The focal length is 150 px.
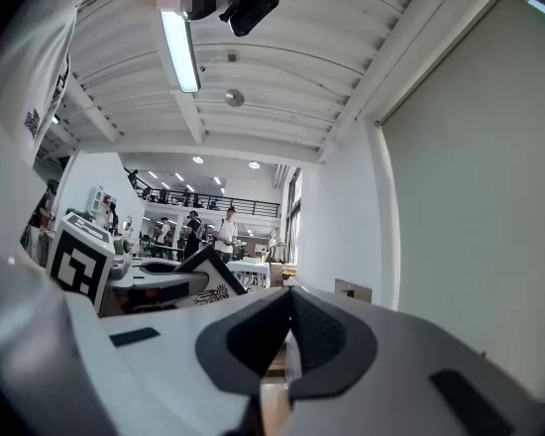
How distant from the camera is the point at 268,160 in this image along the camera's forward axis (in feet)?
7.739

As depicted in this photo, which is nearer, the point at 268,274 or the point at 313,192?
the point at 268,274

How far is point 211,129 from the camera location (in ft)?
6.959

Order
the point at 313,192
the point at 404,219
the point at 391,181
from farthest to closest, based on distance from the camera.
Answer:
the point at 313,192
the point at 391,181
the point at 404,219

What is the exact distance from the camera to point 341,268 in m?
1.454

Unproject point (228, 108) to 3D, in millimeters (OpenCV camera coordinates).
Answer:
(-622, -1447, 1728)

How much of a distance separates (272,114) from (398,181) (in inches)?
67.60

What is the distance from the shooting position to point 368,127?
1.199 metres

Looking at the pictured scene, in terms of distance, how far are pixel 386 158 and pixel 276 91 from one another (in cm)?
141.2

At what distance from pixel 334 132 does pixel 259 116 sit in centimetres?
104.5

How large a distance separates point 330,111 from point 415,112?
3.464 feet

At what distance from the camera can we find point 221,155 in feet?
7.690

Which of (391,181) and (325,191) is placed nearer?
(391,181)

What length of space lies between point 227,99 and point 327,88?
108.3cm

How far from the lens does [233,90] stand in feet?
3.719

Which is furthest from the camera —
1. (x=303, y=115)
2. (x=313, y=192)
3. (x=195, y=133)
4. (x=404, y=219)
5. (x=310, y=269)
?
(x=313, y=192)

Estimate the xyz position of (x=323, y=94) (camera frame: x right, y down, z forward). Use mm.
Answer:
(548, -1422, 1363)

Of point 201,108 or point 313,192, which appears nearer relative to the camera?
point 201,108

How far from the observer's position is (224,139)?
7.347ft

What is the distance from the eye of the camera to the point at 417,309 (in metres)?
0.637

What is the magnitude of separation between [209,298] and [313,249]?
2.372m

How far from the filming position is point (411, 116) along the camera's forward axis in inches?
31.10

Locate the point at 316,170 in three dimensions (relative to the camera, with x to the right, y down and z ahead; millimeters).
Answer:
(831, -904, 2711)
